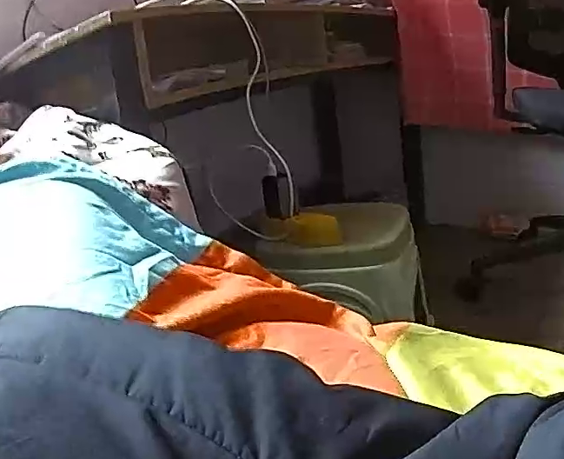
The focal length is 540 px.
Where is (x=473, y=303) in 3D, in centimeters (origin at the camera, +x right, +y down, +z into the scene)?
(44.3, 16.3, 118.9)

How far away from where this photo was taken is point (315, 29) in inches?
43.43

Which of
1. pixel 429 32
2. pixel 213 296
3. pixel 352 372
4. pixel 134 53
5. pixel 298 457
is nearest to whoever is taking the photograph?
pixel 298 457

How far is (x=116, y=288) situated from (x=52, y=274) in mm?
43

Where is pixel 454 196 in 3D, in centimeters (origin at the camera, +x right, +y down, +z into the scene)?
(52.5, -11.7, 162.7)

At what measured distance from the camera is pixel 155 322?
27.9 centimetres

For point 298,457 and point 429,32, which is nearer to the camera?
point 298,457

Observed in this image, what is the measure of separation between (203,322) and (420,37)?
4.460 ft

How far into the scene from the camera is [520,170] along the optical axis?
1.47 meters

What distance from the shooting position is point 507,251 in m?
1.21

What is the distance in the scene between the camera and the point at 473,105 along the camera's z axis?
1.42m

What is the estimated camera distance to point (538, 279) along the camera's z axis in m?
1.24

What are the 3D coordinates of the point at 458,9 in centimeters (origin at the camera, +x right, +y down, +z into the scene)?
(44.0, -63.8, 135.5)

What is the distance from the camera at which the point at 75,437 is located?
0.421 feet

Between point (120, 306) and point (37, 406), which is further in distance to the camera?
point (120, 306)

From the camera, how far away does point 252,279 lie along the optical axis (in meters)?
0.35

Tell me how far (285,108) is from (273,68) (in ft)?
2.12

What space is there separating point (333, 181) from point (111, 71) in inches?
46.83

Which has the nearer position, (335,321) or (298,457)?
(298,457)

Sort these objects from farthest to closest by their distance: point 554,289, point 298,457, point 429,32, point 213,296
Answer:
point 429,32, point 554,289, point 213,296, point 298,457

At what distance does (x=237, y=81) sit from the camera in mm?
903

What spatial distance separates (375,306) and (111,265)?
52.3cm

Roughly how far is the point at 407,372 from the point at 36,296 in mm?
207
